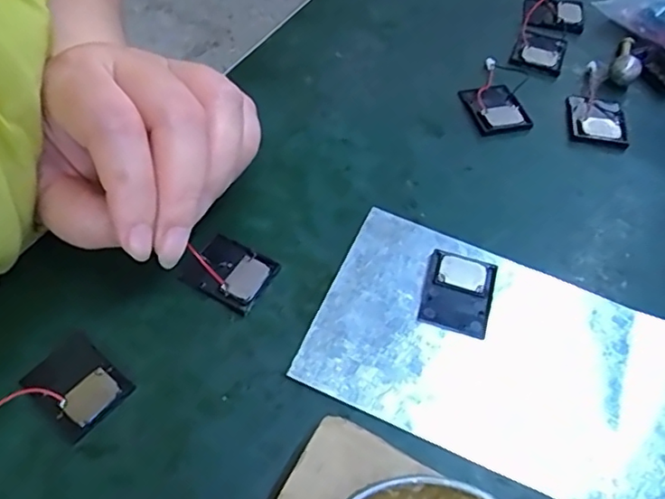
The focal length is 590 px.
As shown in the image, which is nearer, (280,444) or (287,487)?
(287,487)

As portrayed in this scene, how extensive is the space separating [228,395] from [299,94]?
151 millimetres

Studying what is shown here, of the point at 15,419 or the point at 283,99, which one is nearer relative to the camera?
the point at 15,419

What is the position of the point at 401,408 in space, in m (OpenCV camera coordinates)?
(0.023, 0.052, 0.196)

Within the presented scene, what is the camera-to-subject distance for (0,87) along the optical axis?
0.554ft

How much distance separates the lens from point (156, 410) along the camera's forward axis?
0.192 meters

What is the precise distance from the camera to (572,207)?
0.250m

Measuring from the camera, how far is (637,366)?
0.212 m

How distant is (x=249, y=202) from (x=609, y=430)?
153 millimetres

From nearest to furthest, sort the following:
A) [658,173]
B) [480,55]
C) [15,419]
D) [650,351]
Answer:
[15,419] < [650,351] < [658,173] < [480,55]

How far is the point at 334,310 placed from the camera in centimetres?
21.3

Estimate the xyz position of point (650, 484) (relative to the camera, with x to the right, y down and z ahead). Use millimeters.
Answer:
(98, 73, 188)

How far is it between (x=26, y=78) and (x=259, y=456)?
138 millimetres

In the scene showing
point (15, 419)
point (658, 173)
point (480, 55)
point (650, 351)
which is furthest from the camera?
point (480, 55)

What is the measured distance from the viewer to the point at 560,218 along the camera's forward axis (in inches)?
9.66

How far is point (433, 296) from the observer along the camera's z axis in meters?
0.219

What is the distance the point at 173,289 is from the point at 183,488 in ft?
0.237

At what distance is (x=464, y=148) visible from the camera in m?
0.269

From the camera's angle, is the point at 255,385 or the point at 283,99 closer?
the point at 255,385

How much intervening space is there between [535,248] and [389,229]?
57 millimetres

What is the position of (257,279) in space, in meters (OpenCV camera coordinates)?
(-0.028, 0.011, 0.218)

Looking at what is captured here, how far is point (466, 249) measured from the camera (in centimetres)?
23.0

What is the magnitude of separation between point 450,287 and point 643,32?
0.636ft
